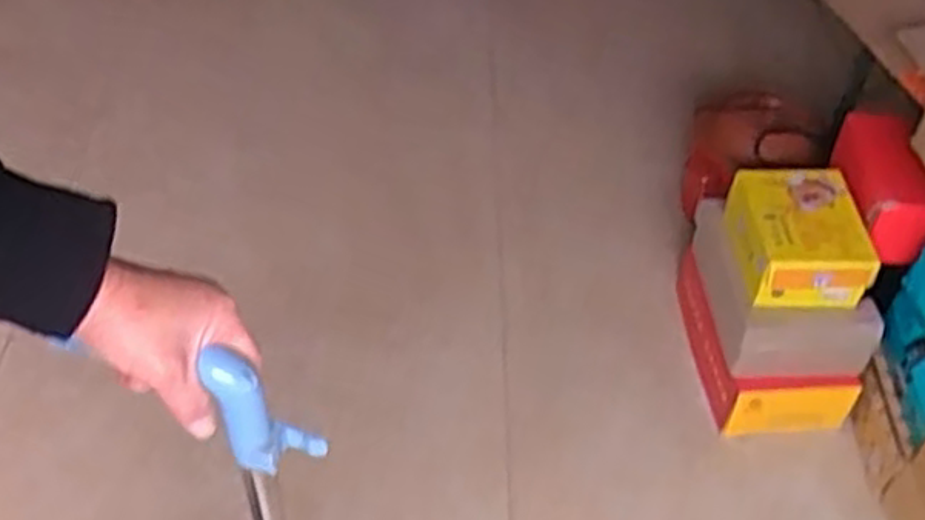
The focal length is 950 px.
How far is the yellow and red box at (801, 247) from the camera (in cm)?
138.4
